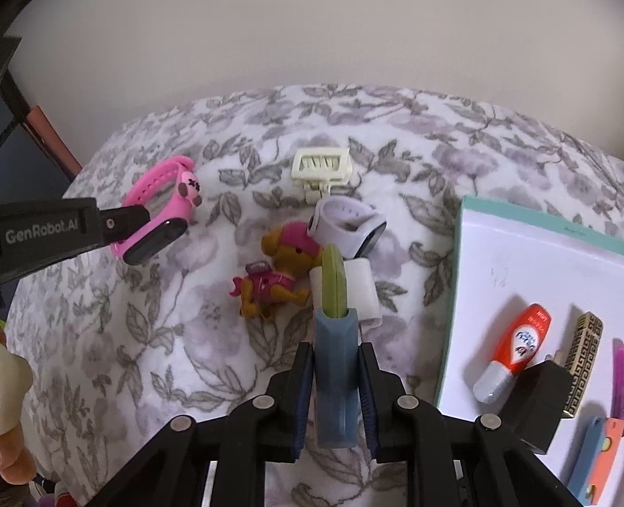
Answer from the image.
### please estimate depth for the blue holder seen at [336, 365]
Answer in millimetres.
105 millimetres

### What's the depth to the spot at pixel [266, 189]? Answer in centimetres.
26.8 centimetres

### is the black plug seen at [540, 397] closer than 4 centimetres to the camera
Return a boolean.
False

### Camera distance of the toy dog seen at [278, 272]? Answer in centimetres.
19.1 centimetres

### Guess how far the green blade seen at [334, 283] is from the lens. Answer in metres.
0.112 metres

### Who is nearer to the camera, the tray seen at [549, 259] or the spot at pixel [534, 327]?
The spot at pixel [534, 327]

